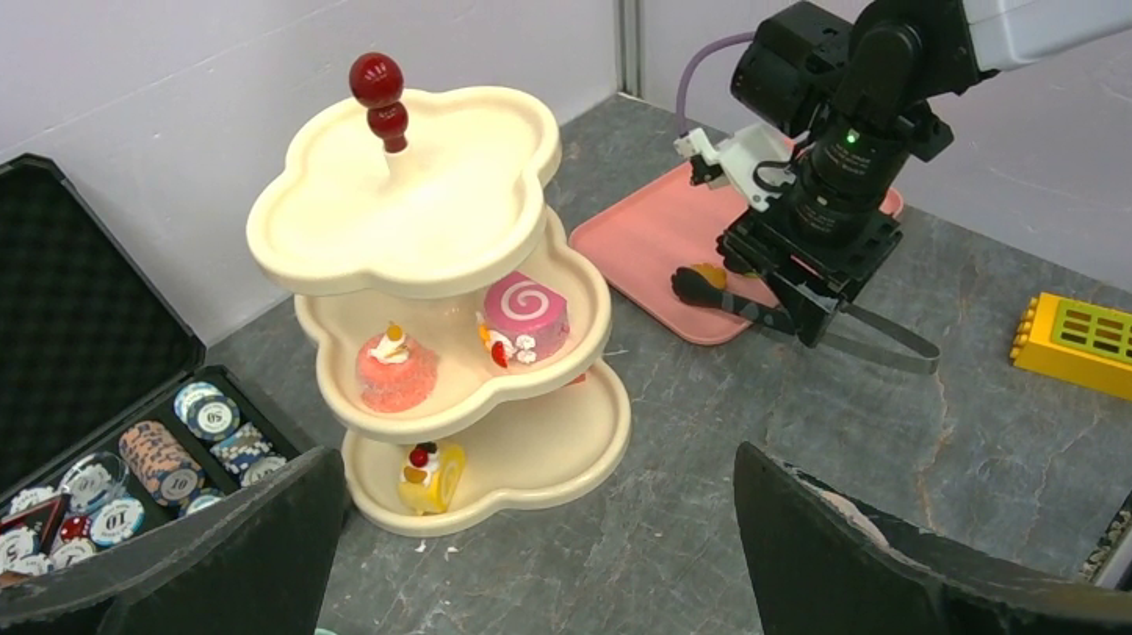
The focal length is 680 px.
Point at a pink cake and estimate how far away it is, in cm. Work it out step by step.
Position in the image: (522, 305)
Edge pixels: (500, 335), (560, 294)
Span in pixels = √((560 − 500)² + (335 − 294)²) = 73 px
Real span ≈ 5.0 cm
Distance = focal length × real span / span in pixels = 680 × 5.0 / 73 = 46.6 cm
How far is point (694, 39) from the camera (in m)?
0.839
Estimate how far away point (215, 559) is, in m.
0.090
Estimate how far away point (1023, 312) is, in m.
0.603
